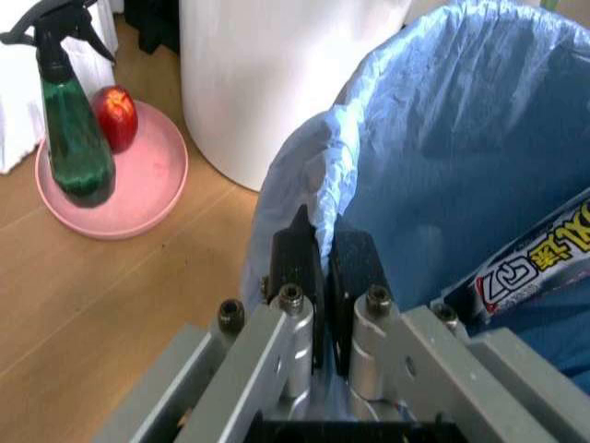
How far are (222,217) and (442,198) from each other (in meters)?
0.392

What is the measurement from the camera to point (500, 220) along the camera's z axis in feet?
0.671

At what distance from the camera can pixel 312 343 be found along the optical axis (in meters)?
0.091

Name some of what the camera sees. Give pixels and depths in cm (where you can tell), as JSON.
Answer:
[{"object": "pink plate", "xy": [142, 185], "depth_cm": 49.7}, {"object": "apple", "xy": [115, 115], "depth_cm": 45.5}, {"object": "green spray bottle", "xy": [68, 119], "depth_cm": 37.5}, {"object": "tube wrapper", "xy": [534, 264]}]

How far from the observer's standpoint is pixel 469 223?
8.40 inches

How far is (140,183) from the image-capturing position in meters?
0.497

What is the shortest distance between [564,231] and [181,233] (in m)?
0.469

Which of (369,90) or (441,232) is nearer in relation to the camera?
(369,90)

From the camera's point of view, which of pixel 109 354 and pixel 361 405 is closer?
pixel 361 405

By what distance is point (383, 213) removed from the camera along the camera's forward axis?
21.7 cm

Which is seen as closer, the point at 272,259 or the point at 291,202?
the point at 272,259

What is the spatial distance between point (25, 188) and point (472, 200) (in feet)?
1.891

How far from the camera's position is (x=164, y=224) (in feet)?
1.605

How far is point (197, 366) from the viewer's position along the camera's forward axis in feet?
0.253

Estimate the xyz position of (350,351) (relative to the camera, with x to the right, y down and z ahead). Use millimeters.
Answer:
(18, 30, 94)

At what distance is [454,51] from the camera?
155mm

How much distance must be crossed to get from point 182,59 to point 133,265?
0.870 feet

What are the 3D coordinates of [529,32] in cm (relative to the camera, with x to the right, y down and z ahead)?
(12.0, -7.2, 15.0)
